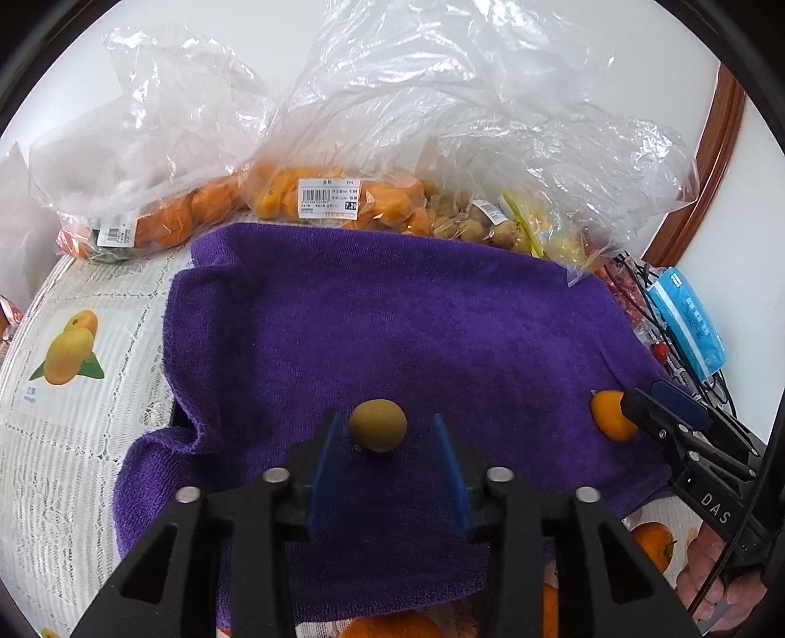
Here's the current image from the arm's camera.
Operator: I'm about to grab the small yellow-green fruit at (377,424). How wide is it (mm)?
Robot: 25 mm
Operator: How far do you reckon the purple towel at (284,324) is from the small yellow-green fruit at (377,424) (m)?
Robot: 0.088 m
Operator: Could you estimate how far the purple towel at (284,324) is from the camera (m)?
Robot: 0.175 m
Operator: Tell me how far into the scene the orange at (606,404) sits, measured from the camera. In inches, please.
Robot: 6.6 in
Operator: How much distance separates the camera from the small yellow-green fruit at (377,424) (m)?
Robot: 0.126 m
